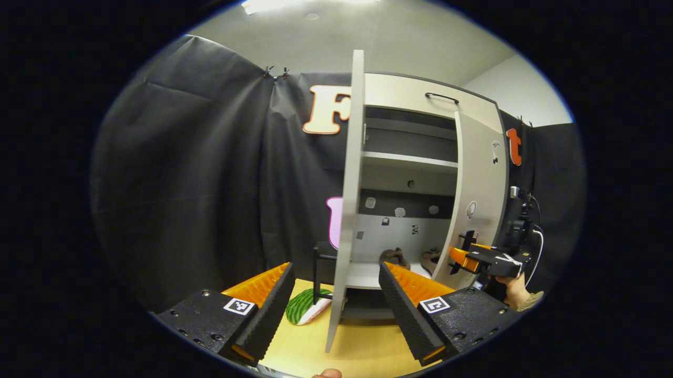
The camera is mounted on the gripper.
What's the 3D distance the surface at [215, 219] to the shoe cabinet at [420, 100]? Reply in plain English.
Best guess: 763 mm.
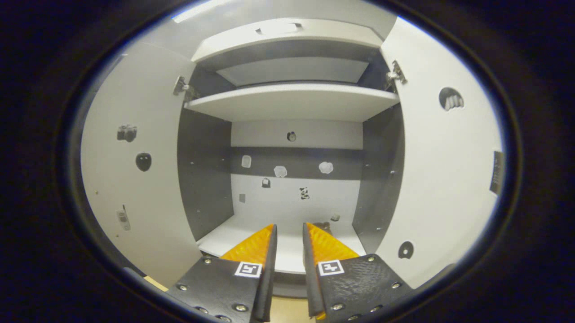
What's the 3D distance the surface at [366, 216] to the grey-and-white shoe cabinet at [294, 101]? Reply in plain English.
Best guess: 418 mm.
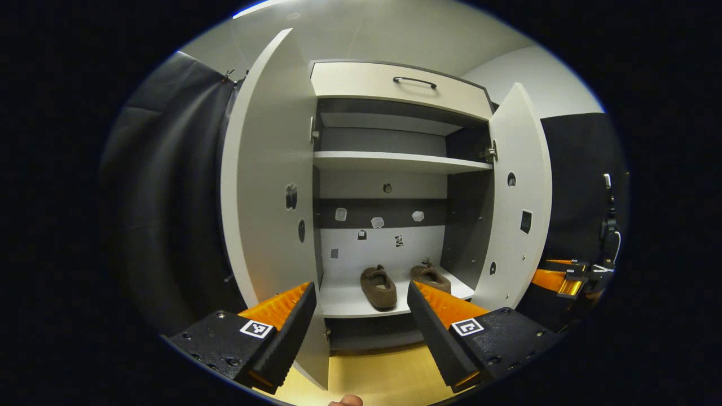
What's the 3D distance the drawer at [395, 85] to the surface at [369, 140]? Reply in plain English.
Best guess: 266 mm.
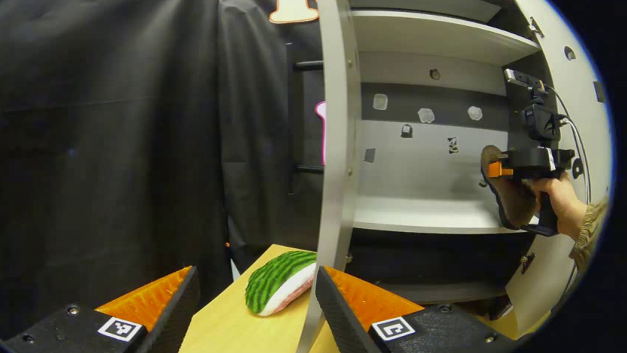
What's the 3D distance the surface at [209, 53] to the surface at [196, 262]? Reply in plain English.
Best guess: 761 mm.
